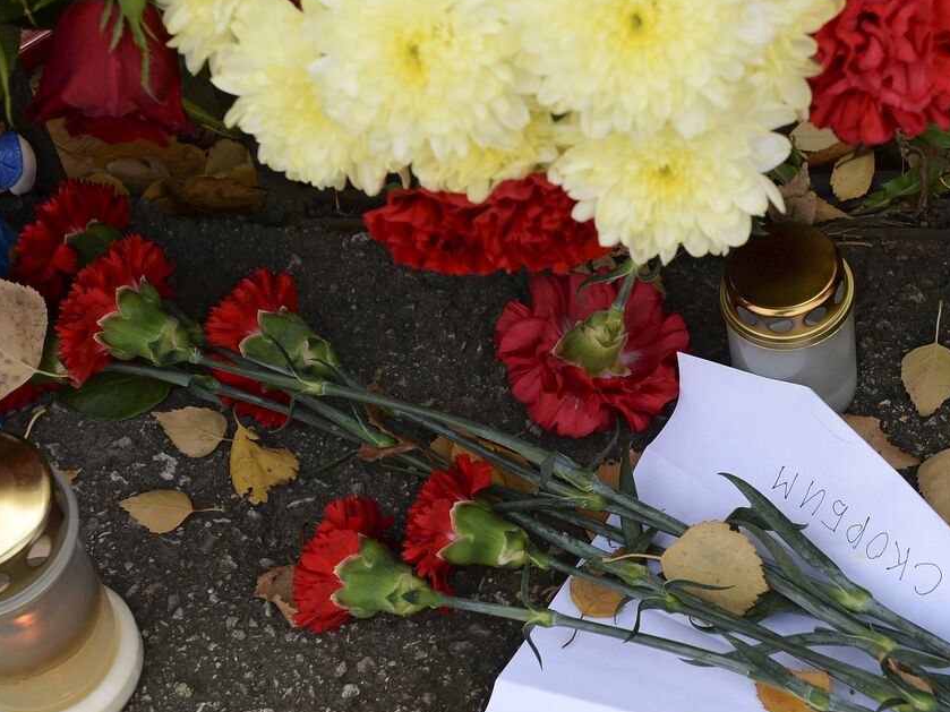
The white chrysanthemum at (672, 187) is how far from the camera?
about 846 mm

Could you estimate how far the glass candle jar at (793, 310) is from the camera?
about 979 mm

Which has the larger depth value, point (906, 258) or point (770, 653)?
point (906, 258)

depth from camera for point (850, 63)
about 848 mm

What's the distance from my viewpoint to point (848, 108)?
about 859 mm

